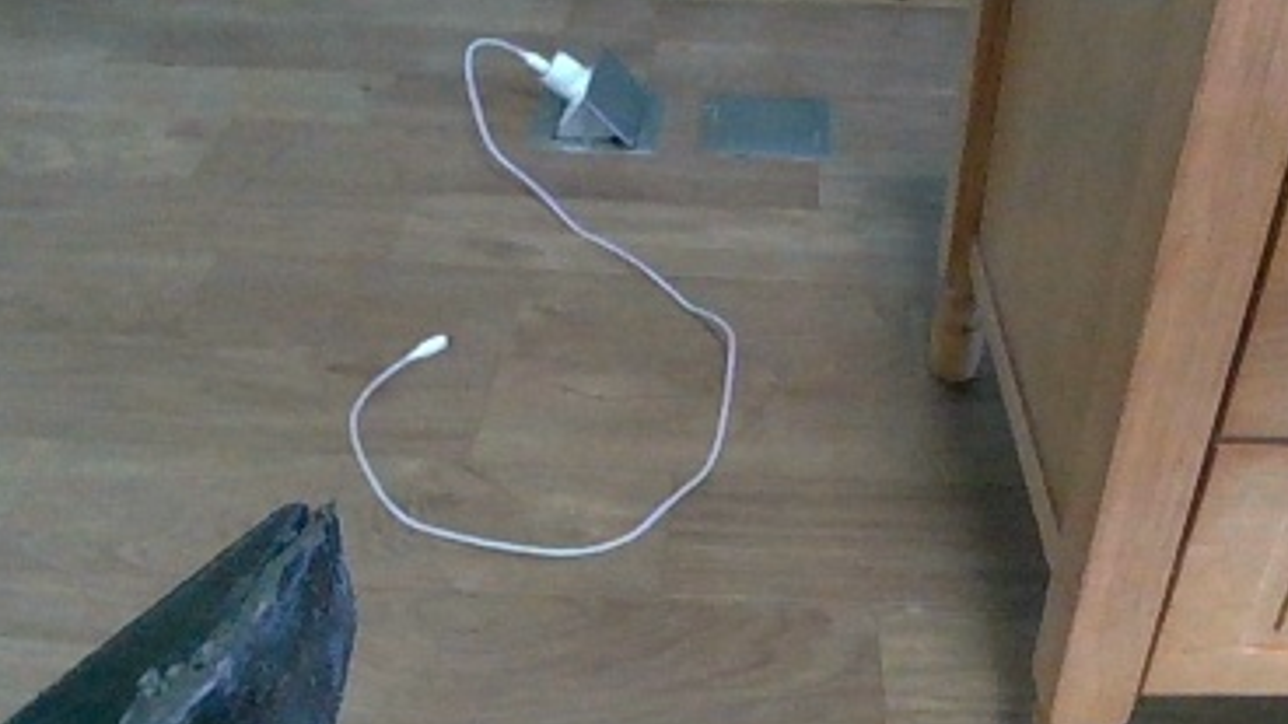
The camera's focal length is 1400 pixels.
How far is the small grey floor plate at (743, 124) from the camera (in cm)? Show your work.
Real size ≈ 12.3 cm
Edge pixels: (701, 124), (830, 130)
Size in the image = sqrt((830 - 701)^2 + (130 - 124)^2) = 129 px
Distance = focal length * real size / size in the image = 1400 * 12.3 / 129 = 133.5 cm
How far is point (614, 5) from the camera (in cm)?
156.5
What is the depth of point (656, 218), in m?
1.181
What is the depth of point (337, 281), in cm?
109.4
